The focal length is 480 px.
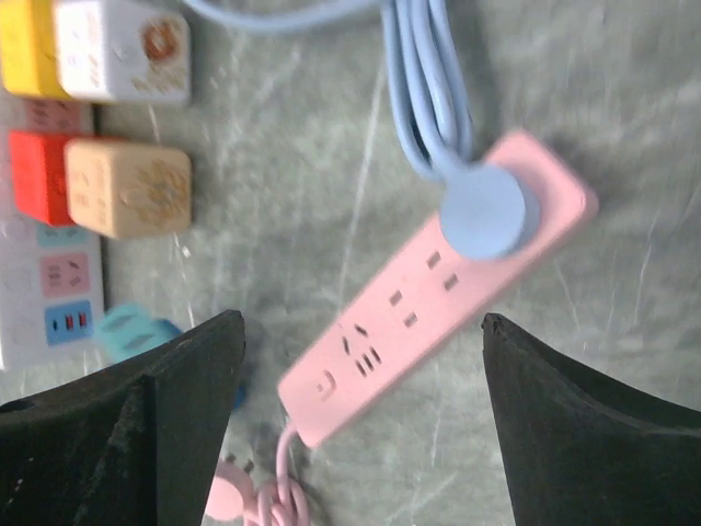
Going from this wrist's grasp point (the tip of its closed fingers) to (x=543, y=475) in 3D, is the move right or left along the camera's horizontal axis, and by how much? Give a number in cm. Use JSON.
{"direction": "right", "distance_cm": 3.4}

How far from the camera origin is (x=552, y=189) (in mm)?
174

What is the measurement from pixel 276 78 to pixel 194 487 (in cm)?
23.2

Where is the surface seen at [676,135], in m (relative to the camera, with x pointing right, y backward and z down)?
(0.125, -0.173, -0.049)

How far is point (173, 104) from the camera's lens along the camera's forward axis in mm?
312

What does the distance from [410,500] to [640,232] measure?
19.7cm

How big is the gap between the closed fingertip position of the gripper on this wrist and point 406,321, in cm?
7.6

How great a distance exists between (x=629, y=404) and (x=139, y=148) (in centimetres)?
30.7

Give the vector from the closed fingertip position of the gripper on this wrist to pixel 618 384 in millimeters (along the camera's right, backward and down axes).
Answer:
(48, 61, 5)

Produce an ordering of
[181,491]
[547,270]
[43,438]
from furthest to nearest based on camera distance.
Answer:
1. [547,270]
2. [181,491]
3. [43,438]

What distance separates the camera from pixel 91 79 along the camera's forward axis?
0.925ft

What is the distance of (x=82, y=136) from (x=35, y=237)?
0.086 m

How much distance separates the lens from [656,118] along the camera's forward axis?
176mm

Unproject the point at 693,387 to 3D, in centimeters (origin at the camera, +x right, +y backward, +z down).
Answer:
(14.0, -18.5, 5.1)

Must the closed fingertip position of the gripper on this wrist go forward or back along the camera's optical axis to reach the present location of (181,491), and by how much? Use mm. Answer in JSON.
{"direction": "back", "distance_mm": 44}

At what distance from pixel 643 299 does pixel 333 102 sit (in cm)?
18.1

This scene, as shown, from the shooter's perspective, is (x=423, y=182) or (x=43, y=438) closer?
(x=43, y=438)

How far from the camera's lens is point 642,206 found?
0.184 m

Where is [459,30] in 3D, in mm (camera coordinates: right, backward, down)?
(50, -214, -107)

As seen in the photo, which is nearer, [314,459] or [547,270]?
[547,270]

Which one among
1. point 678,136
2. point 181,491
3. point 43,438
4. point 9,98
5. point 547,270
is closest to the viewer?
point 43,438

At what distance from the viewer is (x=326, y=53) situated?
0.258 meters

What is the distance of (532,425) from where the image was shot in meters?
0.095

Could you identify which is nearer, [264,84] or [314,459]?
[264,84]

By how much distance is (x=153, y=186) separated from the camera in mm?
311

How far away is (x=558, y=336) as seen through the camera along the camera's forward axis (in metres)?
0.213

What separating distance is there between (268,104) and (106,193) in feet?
0.368
